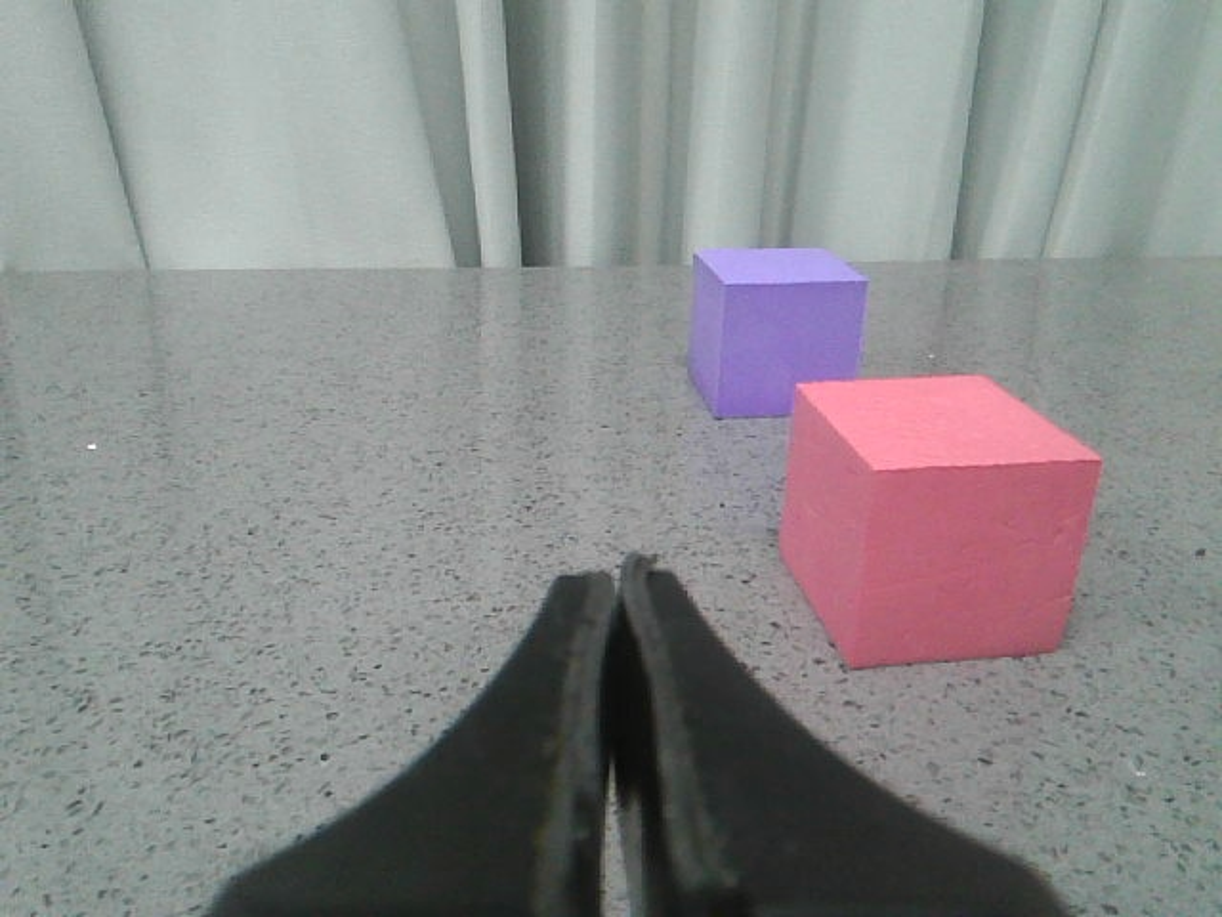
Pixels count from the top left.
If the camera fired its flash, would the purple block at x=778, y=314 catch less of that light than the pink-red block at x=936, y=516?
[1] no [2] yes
2

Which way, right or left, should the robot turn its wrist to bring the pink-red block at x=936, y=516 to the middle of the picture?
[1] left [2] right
2

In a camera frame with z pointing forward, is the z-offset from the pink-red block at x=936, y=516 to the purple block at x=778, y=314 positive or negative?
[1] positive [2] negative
1

